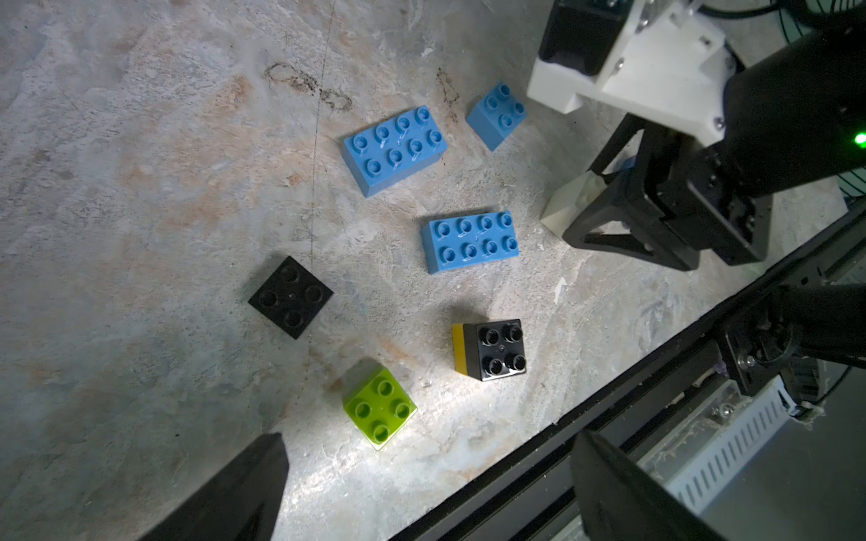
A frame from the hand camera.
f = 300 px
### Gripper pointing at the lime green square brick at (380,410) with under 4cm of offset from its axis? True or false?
false

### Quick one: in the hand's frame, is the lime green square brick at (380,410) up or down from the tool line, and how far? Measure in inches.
2.2in down

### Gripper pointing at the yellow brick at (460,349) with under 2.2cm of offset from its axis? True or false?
false

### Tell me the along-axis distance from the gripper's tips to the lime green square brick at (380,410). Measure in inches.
2.4in

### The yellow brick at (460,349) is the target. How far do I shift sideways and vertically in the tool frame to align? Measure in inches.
0.9in right and 1.7in down

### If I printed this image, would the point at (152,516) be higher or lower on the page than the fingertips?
lower

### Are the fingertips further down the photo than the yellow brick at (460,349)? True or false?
true

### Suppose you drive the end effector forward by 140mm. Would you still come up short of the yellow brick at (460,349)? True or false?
false

